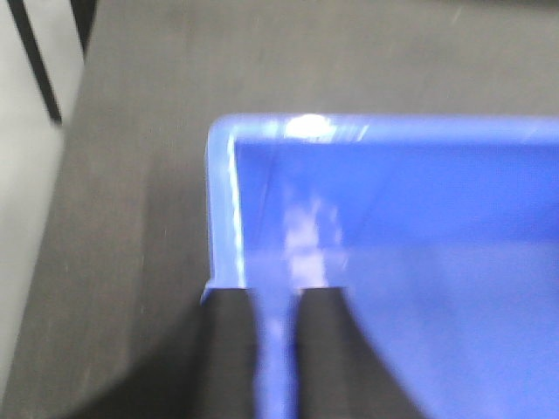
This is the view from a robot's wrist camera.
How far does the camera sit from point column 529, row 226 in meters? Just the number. 0.447
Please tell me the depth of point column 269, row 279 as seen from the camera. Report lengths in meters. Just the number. 0.406
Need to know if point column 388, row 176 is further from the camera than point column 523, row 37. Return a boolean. false
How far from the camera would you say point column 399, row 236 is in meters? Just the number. 0.437
